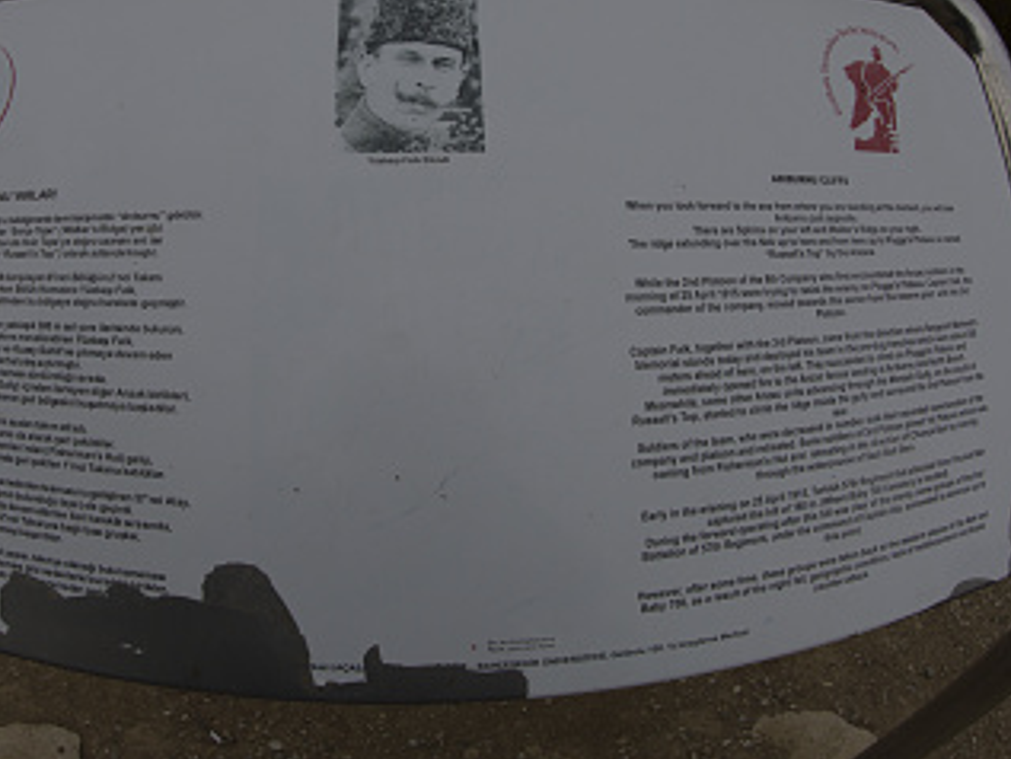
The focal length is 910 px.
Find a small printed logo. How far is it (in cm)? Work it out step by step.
Pixel: (865, 87)
Endpoints: (849, 30), (881, 151)
Apparent size = sqrt((881 - 849)^2 + (151 - 30)^2) = 125 px
Real size ≈ 12.8 cm
Distance from the camera = focal length * real size / apparent size = 910 * 12.8 / 125 = 93.2 cm
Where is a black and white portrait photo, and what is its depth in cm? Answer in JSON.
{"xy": [409, 71], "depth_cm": 83.1}
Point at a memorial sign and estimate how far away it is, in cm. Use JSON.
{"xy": [416, 304], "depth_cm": 81.1}
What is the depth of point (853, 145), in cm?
92.0
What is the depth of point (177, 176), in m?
0.844
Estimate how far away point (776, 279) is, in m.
0.878
